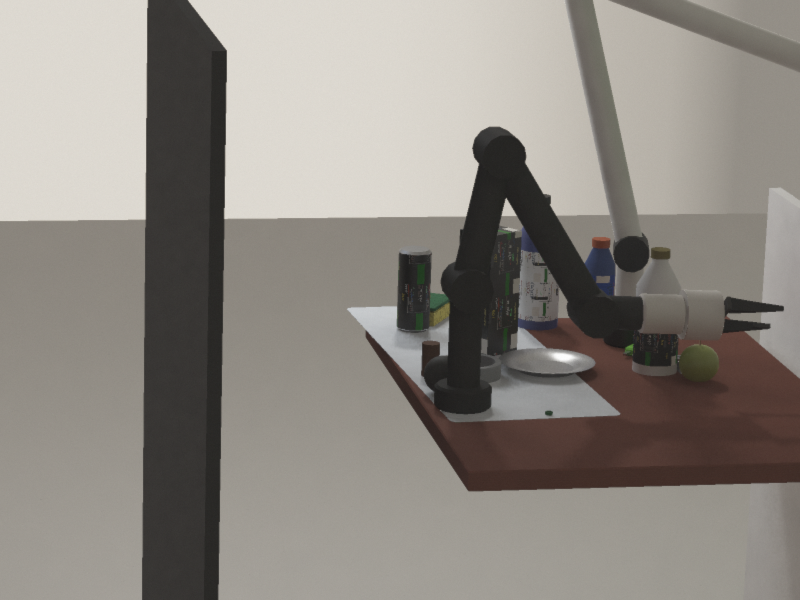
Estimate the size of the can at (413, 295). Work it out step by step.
Actual size ~ 14.0 cm
Endpoints: (412, 332), (415, 246)
Size in the image = sqrt((415 - 412)**2 + (332 - 246)**2) = 86 px
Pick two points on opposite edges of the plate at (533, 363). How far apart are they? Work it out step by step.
Actual size ~ 14.5 cm
Endpoints: (501, 363), (594, 363)
Size in the image = 594 - 501 = 93 px
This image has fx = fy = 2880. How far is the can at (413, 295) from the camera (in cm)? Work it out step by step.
Depth = focal length * actual size / size in the image = 2880 * 14.0 / 86 = 468.8 cm
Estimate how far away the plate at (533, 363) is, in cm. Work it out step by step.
Depth = focal length * actual size / size in the image = 2880 * 14.5 / 93 = 449.0 cm
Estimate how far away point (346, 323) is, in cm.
776.1
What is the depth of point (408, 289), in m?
4.620
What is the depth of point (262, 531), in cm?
604.6
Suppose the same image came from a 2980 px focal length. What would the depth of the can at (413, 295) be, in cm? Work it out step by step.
Depth = focal length * actual size / size in the image = 2980 * 14.0 / 86 = 485.1 cm
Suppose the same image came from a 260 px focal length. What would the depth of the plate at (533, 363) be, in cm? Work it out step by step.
Depth = focal length * actual size / size in the image = 260 * 14.5 / 93 = 40.5 cm
